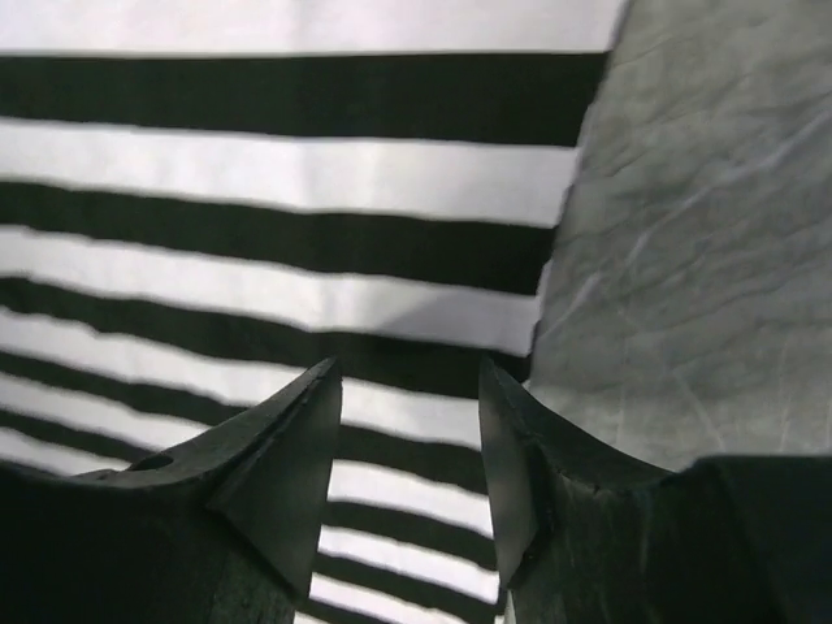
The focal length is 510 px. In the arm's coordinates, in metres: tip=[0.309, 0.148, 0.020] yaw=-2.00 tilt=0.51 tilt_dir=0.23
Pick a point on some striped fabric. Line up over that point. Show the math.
Striped fabric: pixel (252, 189)
Spot straight below the gripper: (420, 354)
Error right in the image ≈ -0.051 m
Error up in the image ≈ 0.047 m
Image right, in the arm's axes = (cos(yaw), sin(yaw)) = (cos(-2.00), sin(-2.00)) = (-0.416, -0.909)
Image up, in the arm's axes = (-sin(yaw), cos(yaw)) = (0.909, -0.416)
Move = error right · image right + error up · image up = -0.051 · (-0.416, -0.909) + 0.047 · (0.909, -0.416) = (0.064, 0.027) m
New position = tip + move = (0.309, 0.148) + (0.064, 0.027) = (0.373, 0.175) m
Distance to move = √(0.064² + 0.027²) = 0.069 m
Lined up already (within 0.02 m)? 0.069 ≥ 0.02, so no
